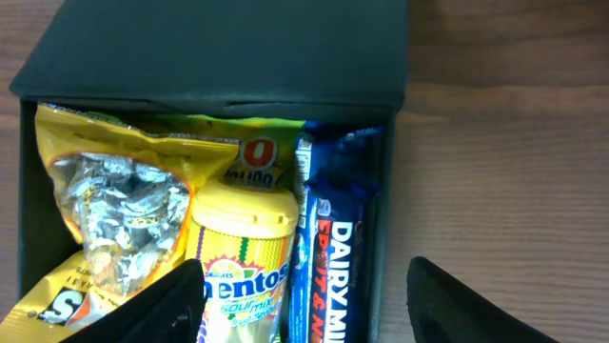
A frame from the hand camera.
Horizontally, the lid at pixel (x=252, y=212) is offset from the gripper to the left.
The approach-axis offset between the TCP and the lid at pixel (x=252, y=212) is 2 in.
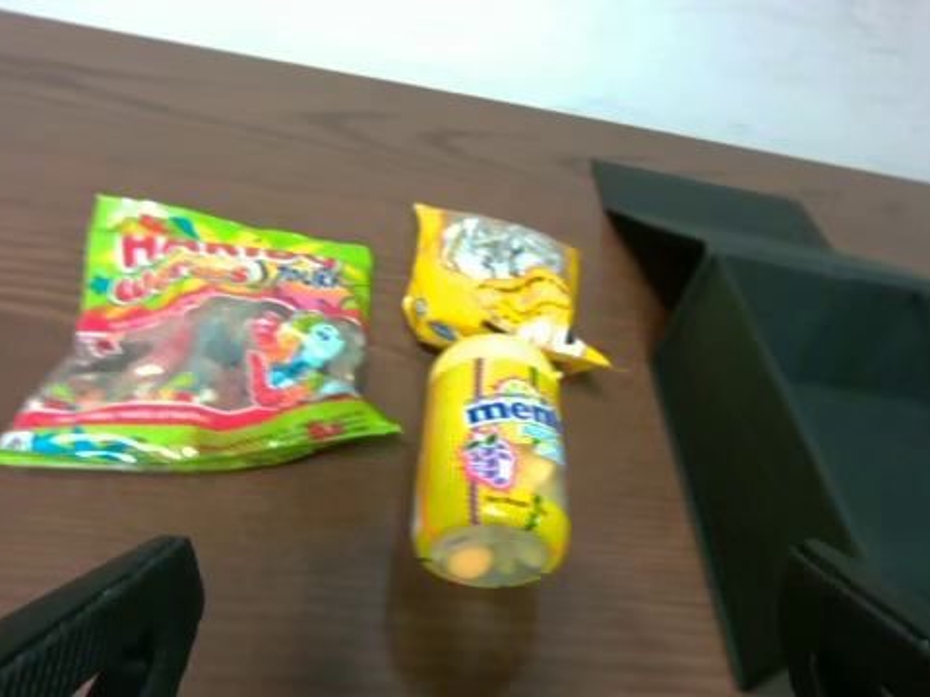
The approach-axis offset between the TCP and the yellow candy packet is 9 in.
